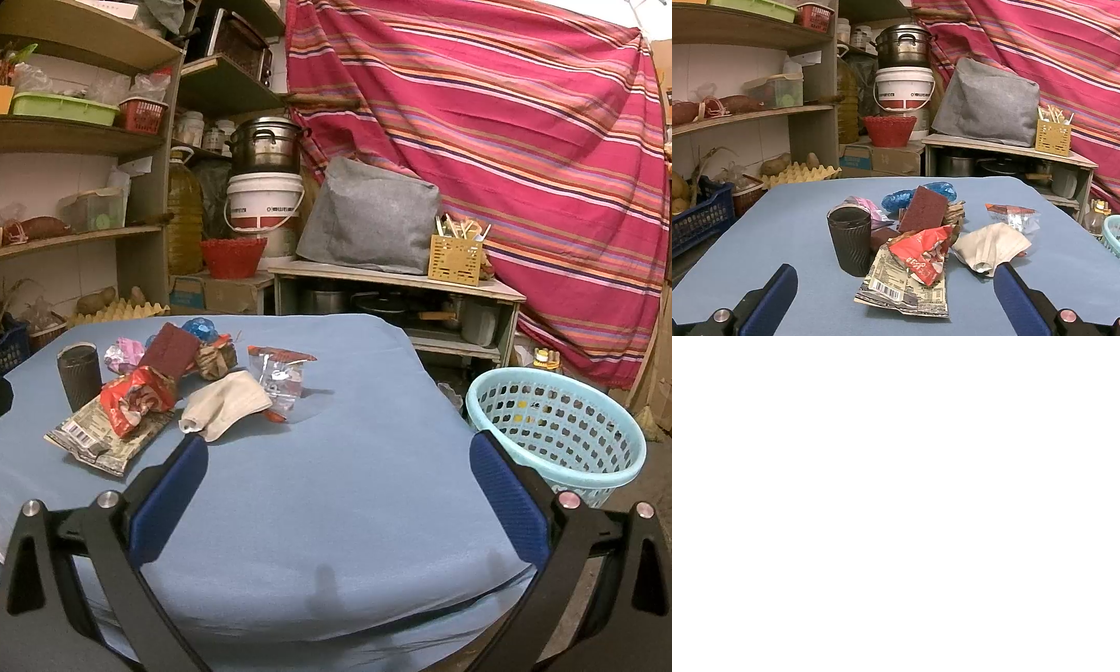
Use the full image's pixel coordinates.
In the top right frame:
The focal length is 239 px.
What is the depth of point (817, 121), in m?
0.95
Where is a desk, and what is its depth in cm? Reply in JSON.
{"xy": [802, 231], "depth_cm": 40.8}
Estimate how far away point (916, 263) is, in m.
0.27
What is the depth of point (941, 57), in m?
1.18
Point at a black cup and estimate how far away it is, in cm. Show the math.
Position in the image: (851, 241)
Edges: (831, 239), (871, 237)
Span in pixels = √((871 - 831)² + (239 - 237)²) = 40 px
Real span ≈ 5.1 cm
Depth = focal length × real span / span in pixels = 239 × 5.1 / 40 = 30.5 cm
